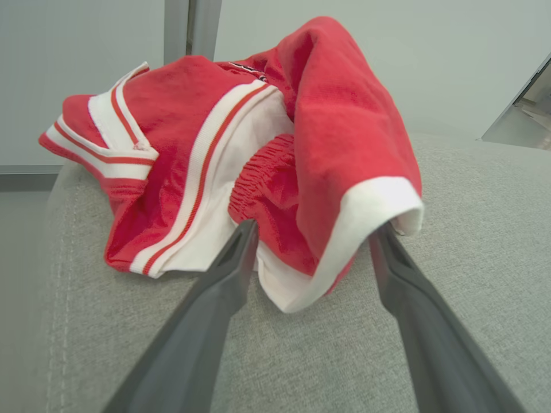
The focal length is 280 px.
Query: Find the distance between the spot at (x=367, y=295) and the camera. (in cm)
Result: 15.9 centimeters.
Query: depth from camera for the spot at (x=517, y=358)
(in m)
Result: 0.139 meters.
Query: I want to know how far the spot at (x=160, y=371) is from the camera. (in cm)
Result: 5.8 centimeters.
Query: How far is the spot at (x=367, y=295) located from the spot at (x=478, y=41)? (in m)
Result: 0.792 meters.
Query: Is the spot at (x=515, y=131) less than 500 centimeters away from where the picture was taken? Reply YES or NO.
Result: YES.
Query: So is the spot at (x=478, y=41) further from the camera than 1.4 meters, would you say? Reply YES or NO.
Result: NO.
